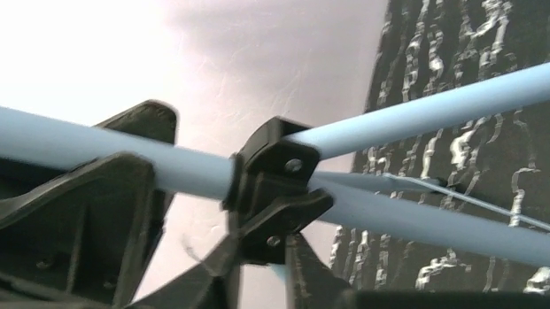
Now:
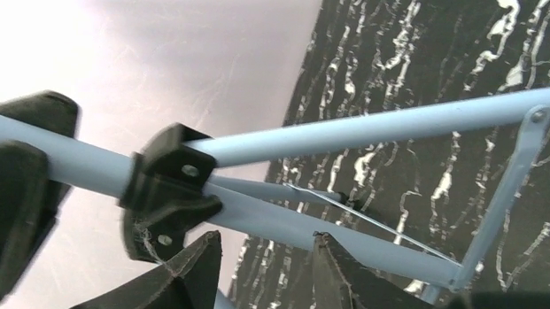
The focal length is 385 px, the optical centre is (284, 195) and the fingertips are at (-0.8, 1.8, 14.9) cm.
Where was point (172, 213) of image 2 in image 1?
[280, 211]
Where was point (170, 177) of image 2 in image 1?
[273, 174]
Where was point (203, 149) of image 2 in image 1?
[305, 140]
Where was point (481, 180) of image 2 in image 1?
out of view
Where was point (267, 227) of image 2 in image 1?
[377, 219]
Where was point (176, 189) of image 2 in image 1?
[280, 186]
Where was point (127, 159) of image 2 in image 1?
[228, 161]
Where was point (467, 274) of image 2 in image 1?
out of view
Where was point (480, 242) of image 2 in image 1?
out of view
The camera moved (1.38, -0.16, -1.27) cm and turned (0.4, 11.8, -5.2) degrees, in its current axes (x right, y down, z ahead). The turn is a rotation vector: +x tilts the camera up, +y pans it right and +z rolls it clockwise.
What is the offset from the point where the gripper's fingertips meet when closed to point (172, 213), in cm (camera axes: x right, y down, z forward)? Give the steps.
In image 1: (280, 211)
Lens distortion: small
Corrected for the turn = (280, 211) rotated by (-0.4, -11.8, 5.2) degrees = (198, 210)
Shift in x = 198 - 172 = 26 px
Pixels from centre = 198 - 284 = -86 px
Depth = (focal length · move right - pixels from centre · move ahead) / shift = (385 · 1.38 - (-86) · (-1.27)) / 26 = (531.3 - 109.22) / 26 = 422.08 / 26 = 16.2 cm
Right of the camera = (x - centre x) · depth / focal length = (172 - 284) · 16.2 / 385 = -4.7 cm
Down from the camera = (y - centre y) · depth / focal length = (213 - 195) · 16.2 / 385 = 0.8 cm
Offset = (right, down, depth) - fingertips = (-4.7, 0.8, 16.2) - (-0.8, 1.8, 14.9) = (-3.9, -1.0, 1.3) cm
Between the fingers? no
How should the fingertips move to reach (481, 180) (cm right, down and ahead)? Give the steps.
In image 1: out of view, so can't triangulate
Estimated depth ≈ 32.5 cm
Right of the camera ≈ 16.8 cm
Down from the camera ≈ -1.3 cm
Offset = (right, down, depth) - fingertips = (16.8, -1.3, 32.5) - (-0.8, 1.8, 14.9) = (17.6, -3.1, 17.6) cm
Between the fingers? no
